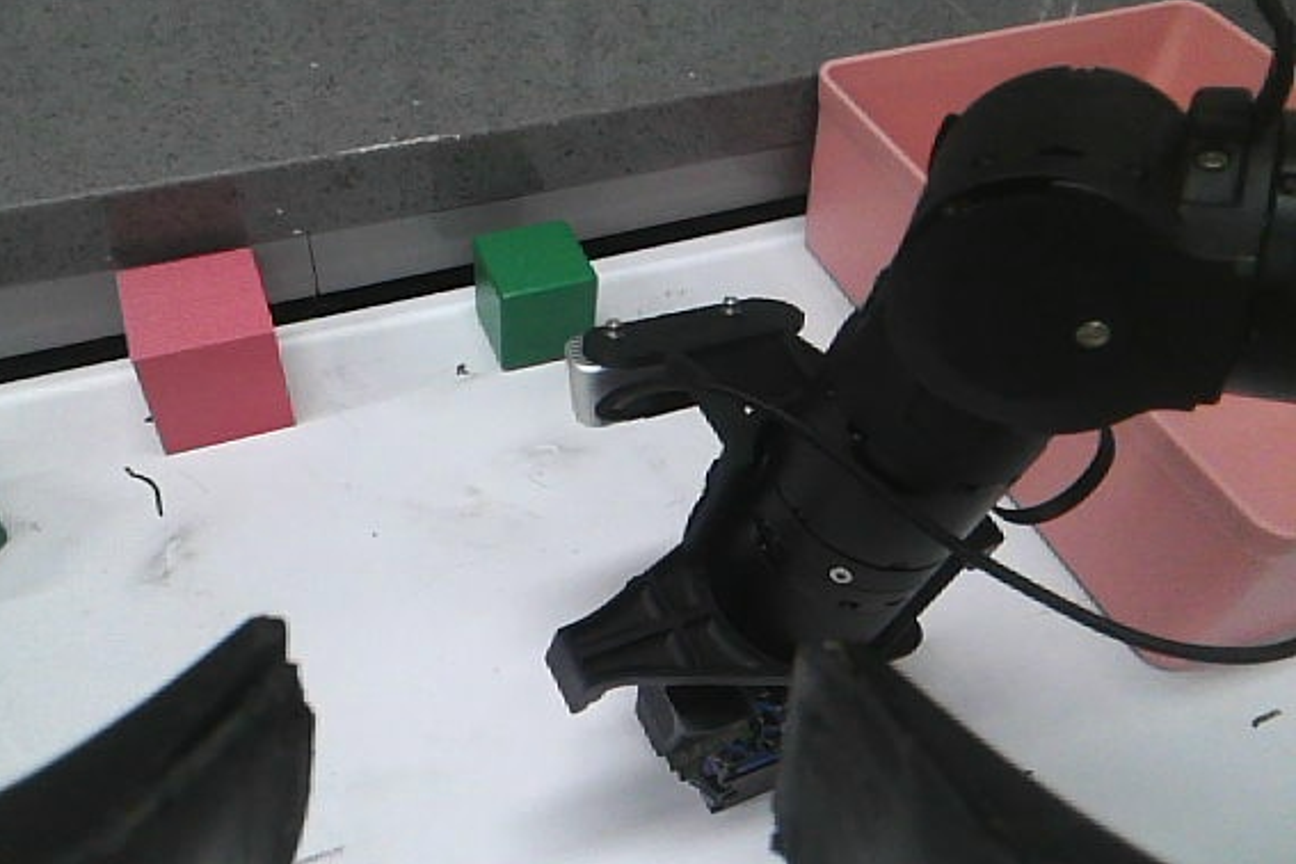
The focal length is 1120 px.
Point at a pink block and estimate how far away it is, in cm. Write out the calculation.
Location: (195, 316)
Edges: (183, 259), (225, 440)
Span in the image = sqrt((225 - 183)**2 + (440 - 259)**2) = 186 px
Physical span ~ 8.3 cm
Depth = focal length * physical span / span in the image = 1120 * 8.3 / 186 = 50.0 cm
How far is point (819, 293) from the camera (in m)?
0.597
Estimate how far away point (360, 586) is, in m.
0.465
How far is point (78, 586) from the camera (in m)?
0.461
